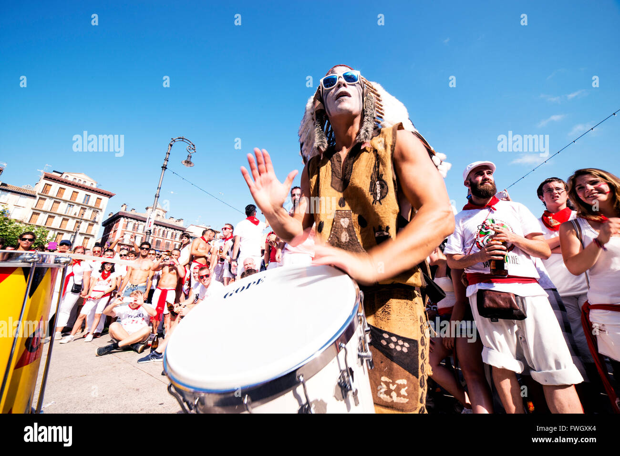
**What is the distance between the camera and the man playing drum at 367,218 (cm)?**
It's about 99.7 cm away.

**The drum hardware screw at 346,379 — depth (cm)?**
It's 74.9 cm away.

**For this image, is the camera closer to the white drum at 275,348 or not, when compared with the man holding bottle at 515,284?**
Yep.

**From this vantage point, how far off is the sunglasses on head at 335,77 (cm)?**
About 116.7 cm from the camera.

